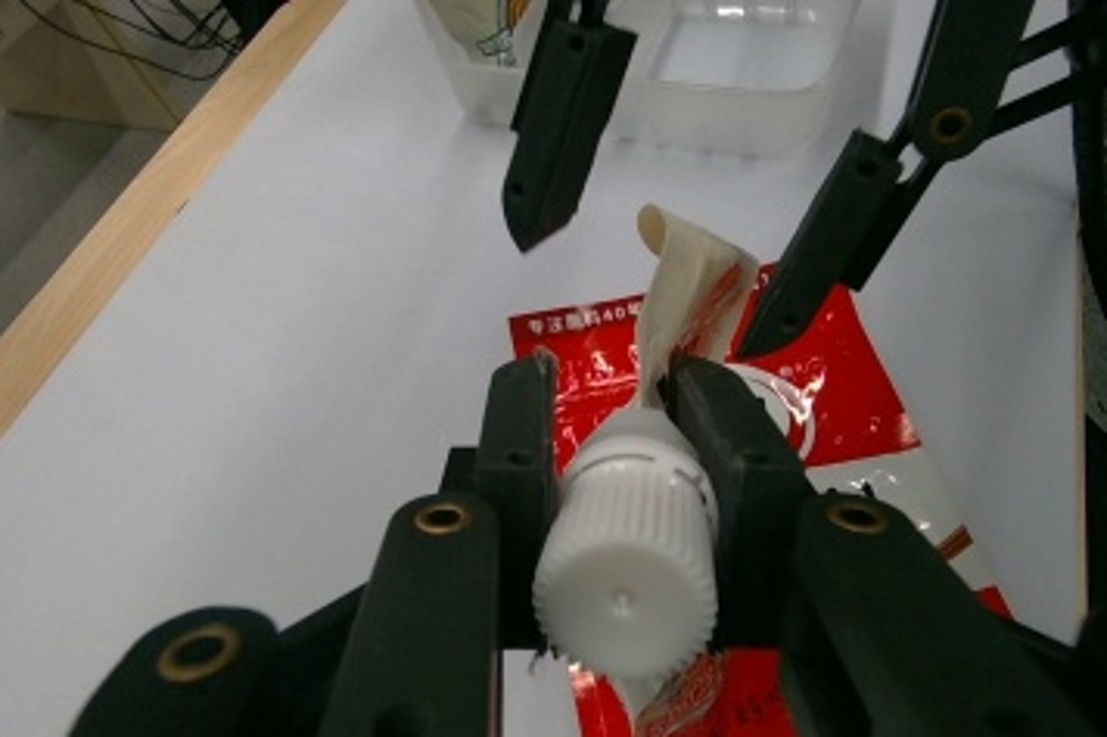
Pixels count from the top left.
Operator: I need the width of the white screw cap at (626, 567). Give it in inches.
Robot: approximately 0.7 in
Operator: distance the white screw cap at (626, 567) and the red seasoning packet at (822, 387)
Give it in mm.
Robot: approximately 245 mm
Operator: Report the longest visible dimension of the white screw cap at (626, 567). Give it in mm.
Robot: approximately 34 mm
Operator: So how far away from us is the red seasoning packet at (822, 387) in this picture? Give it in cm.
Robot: approximately 29.0 cm
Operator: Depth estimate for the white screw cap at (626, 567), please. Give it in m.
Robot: approximately 0.073 m
